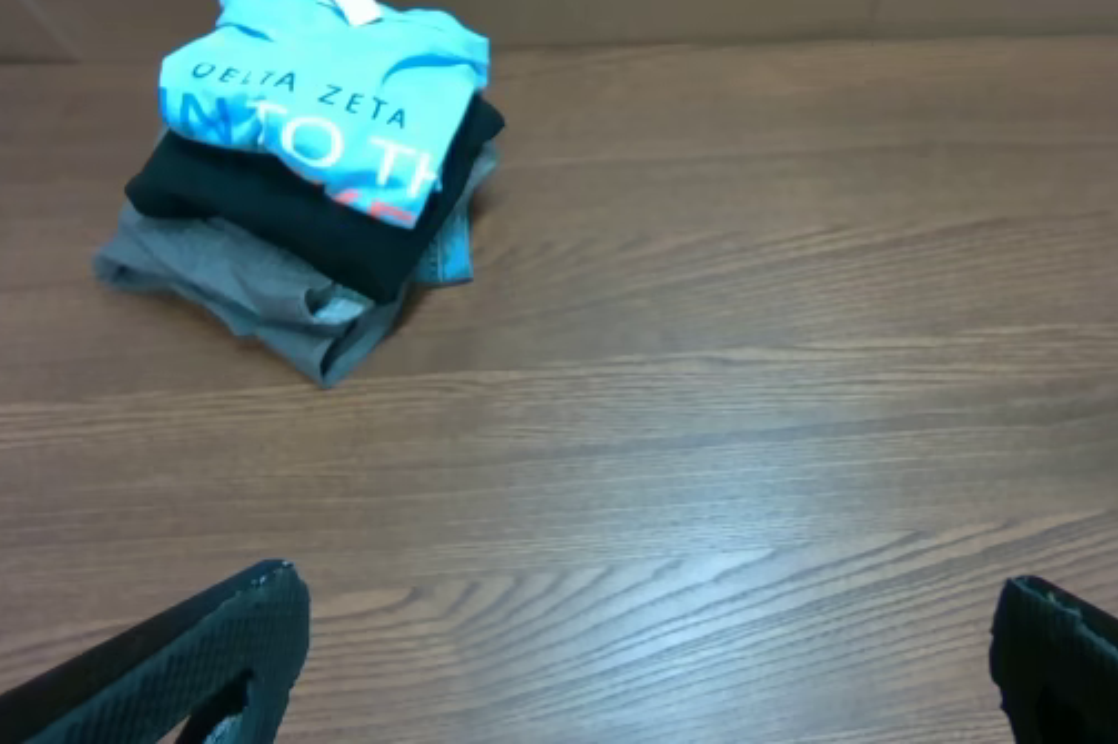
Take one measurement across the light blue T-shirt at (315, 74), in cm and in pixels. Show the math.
Real size ≈ 18.5 cm
Edges: (213, 31), (452, 133)
Size in the image = √((452 - 213)² + (133 - 31)²) = 260 px
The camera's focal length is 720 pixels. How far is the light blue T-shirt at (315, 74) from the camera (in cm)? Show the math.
Distance from the camera = focal length · real size / size in the image = 720 · 18.5 / 260 = 51.2 cm
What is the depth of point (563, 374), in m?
0.573
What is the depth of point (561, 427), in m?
0.551
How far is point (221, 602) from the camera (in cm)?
7.8
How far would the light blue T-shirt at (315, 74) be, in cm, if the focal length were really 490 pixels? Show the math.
Distance from the camera = focal length · real size / size in the image = 490 · 18.5 / 260 = 34.9 cm
